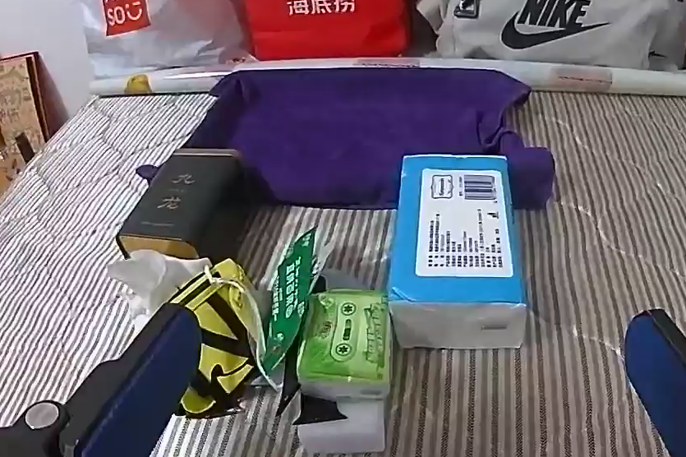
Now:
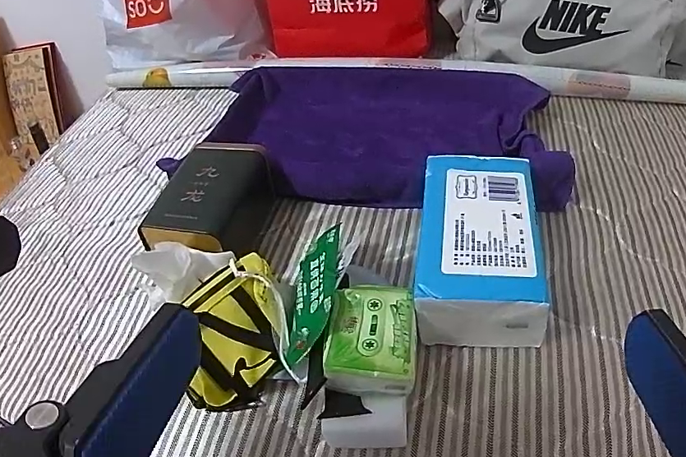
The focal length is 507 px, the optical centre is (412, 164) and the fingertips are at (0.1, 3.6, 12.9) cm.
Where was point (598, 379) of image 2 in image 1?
[580, 379]
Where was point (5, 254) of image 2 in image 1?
out of view
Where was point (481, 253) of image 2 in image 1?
[456, 254]
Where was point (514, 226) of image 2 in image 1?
[490, 225]
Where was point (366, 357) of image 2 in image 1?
[340, 362]
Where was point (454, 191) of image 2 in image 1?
[429, 191]
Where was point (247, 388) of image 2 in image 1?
[225, 394]
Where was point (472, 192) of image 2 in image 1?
[448, 192]
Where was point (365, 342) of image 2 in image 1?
[338, 347]
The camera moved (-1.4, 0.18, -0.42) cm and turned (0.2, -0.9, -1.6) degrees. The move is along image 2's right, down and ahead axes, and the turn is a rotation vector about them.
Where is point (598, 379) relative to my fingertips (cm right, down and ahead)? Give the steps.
Match in image 1: (580, 379)
Lens distortion: too large to triangulate
Depth ≈ 31.9 cm
Right of the camera ≈ 13.2 cm
Down from the camera ≈ 15.2 cm
From the fingertips = (right, down, depth) − fingertips = (13.2, 15.2, 31.9) − (0.1, 3.6, 12.9) = (13.1, 11.6, 19.0) cm
Between the fingers? no
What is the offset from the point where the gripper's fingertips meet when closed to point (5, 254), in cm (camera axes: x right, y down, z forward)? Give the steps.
Match in image 1: out of view, so can't triangulate
Depth ≈ 12.2 cm
Right of the camera ≈ -13.1 cm
Down from the camera ≈ 2.9 cm
From the fingertips = (right, down, depth) − fingertips = (-13.1, 2.9, 12.2) − (0.1, 3.6, 12.9) = (-13.2, -0.7, -0.7) cm
Between the fingers? no
